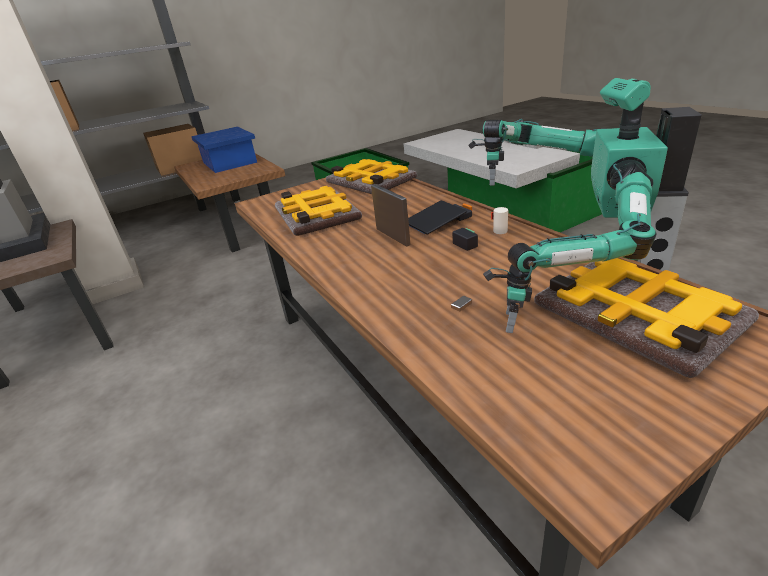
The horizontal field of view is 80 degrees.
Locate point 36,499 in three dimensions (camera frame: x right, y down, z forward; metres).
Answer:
(-1.589, 0.967, 2.074)

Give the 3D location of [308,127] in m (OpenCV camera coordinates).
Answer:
(-1.044, -2.220, 6.275)

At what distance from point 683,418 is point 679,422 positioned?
0.018m

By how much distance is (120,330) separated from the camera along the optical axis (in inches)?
126.96

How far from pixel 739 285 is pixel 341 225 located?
2.553 meters

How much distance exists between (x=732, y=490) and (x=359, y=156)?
4.262 m

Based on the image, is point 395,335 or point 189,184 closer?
point 395,335

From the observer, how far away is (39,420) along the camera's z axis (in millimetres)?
2522

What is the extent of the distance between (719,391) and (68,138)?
382.8 centimetres

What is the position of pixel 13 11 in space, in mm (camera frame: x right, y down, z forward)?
(-2239, -1671, 2742)

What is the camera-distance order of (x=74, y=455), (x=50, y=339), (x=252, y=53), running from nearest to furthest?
1. (x=74, y=455)
2. (x=50, y=339)
3. (x=252, y=53)

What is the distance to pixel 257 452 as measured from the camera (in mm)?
2164

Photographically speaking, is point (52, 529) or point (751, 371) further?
point (52, 529)

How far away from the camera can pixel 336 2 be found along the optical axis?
19.093 feet

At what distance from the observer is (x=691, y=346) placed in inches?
45.51

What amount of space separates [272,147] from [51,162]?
3.270 metres

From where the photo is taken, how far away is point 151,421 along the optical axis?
2419 mm

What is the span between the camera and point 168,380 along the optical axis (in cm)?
269.4

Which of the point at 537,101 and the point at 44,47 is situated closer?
the point at 44,47

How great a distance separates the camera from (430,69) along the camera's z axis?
689.5 centimetres

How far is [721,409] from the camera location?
3.490 feet

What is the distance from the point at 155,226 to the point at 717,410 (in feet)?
16.976

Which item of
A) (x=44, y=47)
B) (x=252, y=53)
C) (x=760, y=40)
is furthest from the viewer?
(x=760, y=40)
